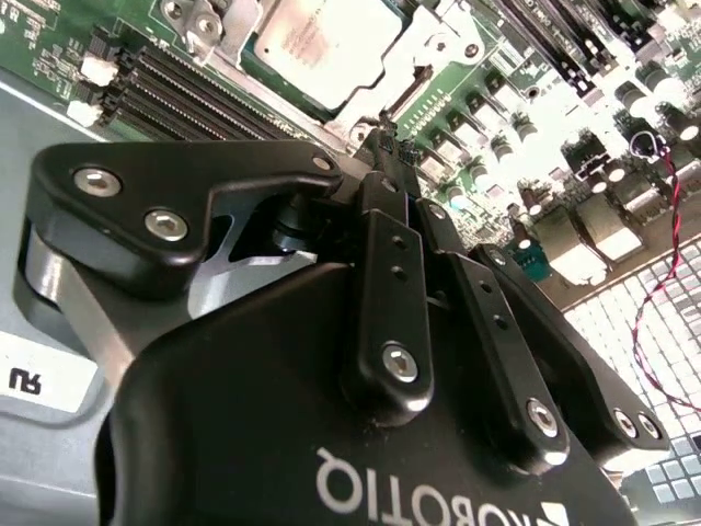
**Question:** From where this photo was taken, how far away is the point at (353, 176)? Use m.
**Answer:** 0.136 metres.

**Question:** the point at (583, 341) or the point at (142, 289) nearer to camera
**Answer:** The point at (142, 289).

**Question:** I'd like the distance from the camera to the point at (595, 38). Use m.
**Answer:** 0.152 metres.

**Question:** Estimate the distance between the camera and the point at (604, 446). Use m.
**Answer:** 0.088 metres.

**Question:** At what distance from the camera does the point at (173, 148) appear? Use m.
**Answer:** 0.094 metres.

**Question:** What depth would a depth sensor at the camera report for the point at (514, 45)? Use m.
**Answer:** 0.159 metres.

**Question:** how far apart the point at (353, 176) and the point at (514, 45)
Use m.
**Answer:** 0.084 metres.

